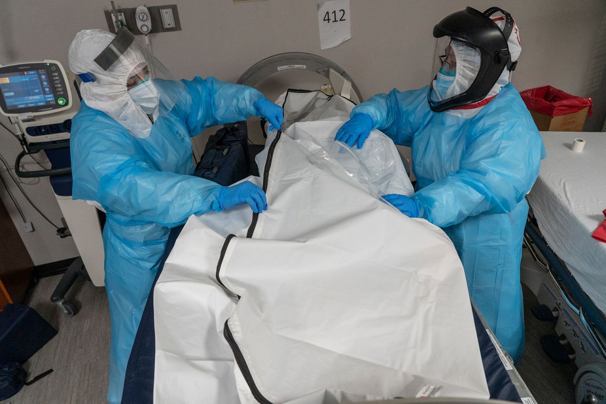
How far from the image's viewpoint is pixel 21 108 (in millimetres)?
1637

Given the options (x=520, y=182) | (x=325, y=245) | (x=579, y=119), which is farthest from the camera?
(x=579, y=119)

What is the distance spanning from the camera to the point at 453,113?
1367 millimetres

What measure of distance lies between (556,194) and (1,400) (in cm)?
251

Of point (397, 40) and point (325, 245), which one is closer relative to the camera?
point (325, 245)

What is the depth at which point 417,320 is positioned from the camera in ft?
2.76

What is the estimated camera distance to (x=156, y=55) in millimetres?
2102

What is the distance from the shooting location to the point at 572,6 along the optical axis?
7.98 ft

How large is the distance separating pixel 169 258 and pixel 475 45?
1021 mm

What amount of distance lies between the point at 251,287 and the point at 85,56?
948 millimetres

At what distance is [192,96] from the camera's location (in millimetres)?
1677

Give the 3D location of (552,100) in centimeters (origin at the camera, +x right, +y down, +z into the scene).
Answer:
(147, -60, 239)

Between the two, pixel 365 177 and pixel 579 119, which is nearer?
pixel 365 177

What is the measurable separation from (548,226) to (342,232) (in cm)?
102

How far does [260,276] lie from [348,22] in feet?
6.00

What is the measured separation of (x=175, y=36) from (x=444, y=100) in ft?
4.74

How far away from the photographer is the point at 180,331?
880mm

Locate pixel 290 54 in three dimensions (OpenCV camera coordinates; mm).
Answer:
(-57, -704, 1925)

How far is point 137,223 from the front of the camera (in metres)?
1.44

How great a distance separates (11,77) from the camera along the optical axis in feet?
5.25

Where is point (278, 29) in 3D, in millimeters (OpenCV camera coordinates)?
(-131, -928, 2172)

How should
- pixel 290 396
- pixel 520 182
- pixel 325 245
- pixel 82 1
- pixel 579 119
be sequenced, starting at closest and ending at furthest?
pixel 290 396 → pixel 325 245 → pixel 520 182 → pixel 82 1 → pixel 579 119

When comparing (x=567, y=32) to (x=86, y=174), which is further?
(x=567, y=32)
